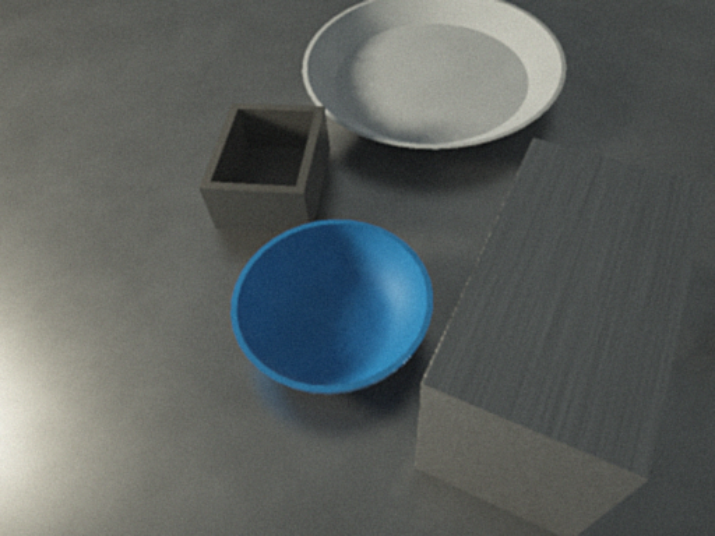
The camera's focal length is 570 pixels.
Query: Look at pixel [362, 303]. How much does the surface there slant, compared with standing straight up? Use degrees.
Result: 90
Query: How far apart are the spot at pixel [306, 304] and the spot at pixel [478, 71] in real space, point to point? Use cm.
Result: 23
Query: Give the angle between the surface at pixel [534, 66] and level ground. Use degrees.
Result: 38
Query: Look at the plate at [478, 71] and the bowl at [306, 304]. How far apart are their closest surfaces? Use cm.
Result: 7
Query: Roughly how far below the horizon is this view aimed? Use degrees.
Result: 54
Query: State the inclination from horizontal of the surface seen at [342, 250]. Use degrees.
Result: 52
